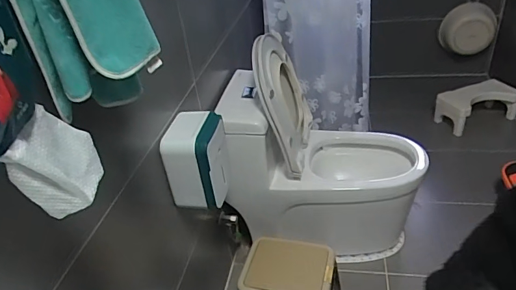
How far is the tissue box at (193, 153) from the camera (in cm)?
104.2
